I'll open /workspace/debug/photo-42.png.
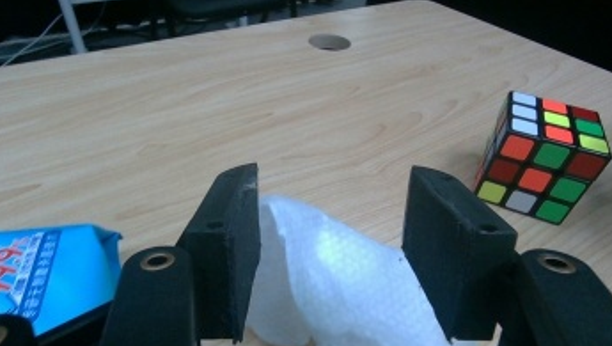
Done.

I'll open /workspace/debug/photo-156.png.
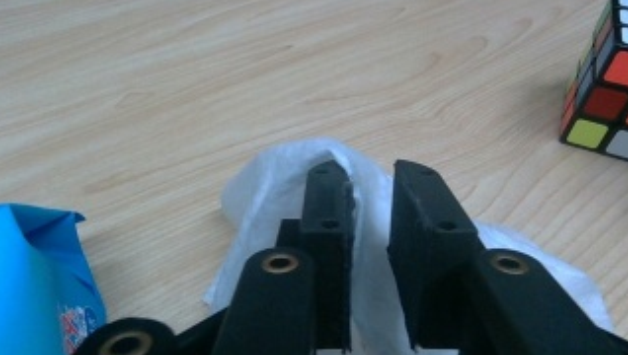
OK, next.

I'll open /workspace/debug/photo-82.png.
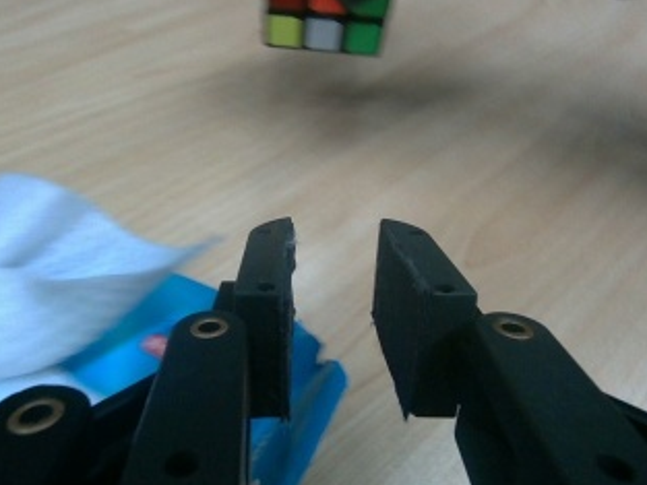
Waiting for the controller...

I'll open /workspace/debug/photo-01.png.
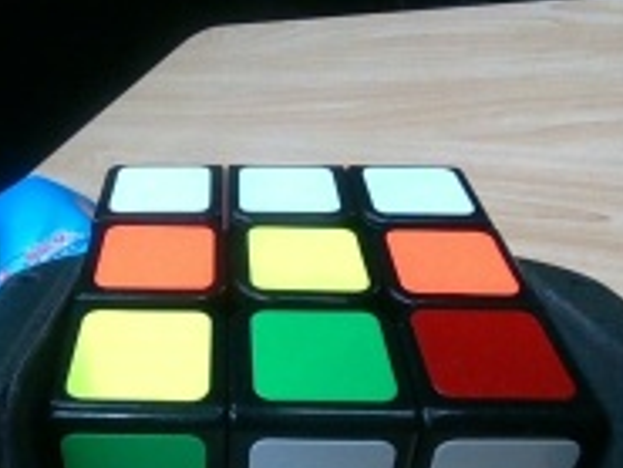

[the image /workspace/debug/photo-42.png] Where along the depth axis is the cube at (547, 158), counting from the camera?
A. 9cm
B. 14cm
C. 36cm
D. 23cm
D. 23cm
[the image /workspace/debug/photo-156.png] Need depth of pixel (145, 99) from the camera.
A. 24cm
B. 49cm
A. 24cm
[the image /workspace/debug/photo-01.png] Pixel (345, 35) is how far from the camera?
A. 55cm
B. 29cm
A. 55cm
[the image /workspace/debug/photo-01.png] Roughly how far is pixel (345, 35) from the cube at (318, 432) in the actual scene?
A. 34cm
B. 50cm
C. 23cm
B. 50cm
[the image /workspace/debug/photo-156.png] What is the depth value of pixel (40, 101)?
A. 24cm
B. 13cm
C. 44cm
A. 24cm
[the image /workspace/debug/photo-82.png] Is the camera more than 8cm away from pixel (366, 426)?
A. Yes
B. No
A. Yes
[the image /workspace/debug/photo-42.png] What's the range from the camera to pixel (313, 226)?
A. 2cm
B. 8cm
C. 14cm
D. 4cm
C. 14cm
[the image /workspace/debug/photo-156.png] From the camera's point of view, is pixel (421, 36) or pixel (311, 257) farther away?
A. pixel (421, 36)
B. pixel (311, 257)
A. pixel (421, 36)
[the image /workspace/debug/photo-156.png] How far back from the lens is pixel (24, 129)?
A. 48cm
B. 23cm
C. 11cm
B. 23cm
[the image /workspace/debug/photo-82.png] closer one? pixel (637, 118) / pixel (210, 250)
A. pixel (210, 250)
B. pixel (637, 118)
A. pixel (210, 250)
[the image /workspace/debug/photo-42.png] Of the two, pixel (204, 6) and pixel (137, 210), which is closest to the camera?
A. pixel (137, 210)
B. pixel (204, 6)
A. pixel (137, 210)
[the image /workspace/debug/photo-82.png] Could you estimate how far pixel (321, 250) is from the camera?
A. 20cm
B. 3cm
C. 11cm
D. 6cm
A. 20cm
